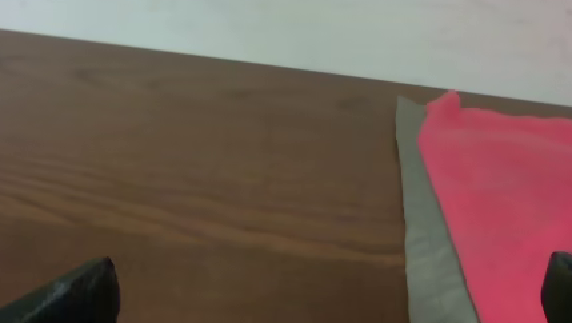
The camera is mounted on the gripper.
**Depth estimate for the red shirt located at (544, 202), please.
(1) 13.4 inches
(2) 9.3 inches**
1

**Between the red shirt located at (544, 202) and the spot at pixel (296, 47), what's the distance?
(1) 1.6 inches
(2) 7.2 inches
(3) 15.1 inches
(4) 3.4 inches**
3

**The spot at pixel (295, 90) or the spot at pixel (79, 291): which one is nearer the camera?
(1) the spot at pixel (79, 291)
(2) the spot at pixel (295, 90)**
1

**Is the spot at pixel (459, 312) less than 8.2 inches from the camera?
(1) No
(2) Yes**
1

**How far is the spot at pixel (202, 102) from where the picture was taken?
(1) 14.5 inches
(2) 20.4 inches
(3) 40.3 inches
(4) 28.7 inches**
2

